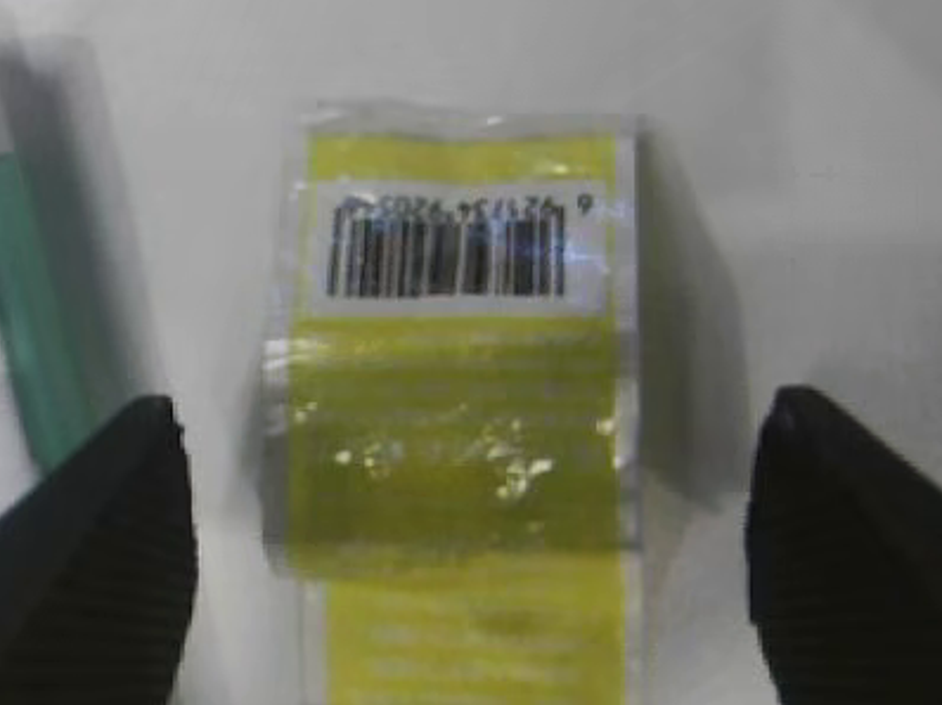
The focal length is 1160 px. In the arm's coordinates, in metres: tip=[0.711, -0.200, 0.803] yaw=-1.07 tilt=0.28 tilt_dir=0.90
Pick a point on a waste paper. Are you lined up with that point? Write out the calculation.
Waste paper: pixel (460, 464)
Where the gripper would land: (461, 426)
Gap right in the picture ≈ 0.000 m
Gap up in the picture ≈ -0.002 m
Picture right, in the arm's axes = (cos(yaw), sin(yaw)) = (cos(-1.07), sin(-1.07)) = (0.480, -0.877)
Picture up, in the arm's axes = (-sin(yaw), cos(yaw)) = (0.877, 0.480)
Move = gap right * picture right + gap up * picture up = 0.000 * (0.480, -0.877) + (-0.002) * (0.877, 0.480) = (-0.002, -0.001) m
Target = tip + move = (0.711, -0.200) + (-0.002, -0.001) = (0.709, -0.201) m
Distance to move = sqrt((-0.002)^2 + (-0.001)^2) = 0.002 m
Lined up (within 0.02 m)? 0.002 < 0.02, so yes
